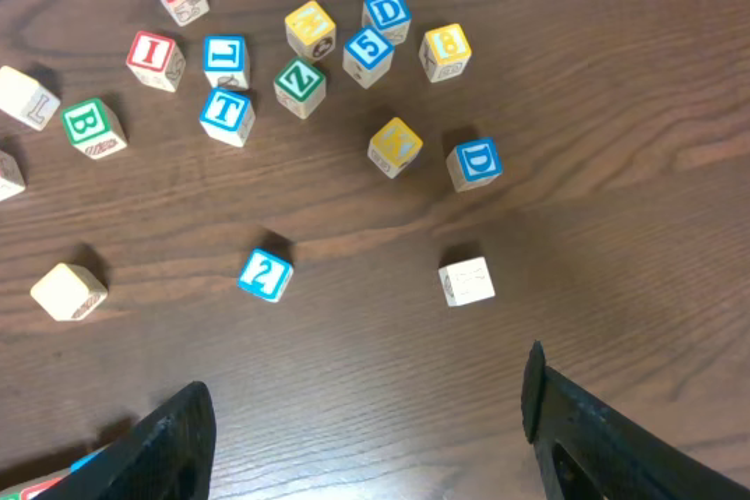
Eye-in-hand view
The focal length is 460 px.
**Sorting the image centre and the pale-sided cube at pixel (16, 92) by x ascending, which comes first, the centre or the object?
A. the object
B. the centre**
A

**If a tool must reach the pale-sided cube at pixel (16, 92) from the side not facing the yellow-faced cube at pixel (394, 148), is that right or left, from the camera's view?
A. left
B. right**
A

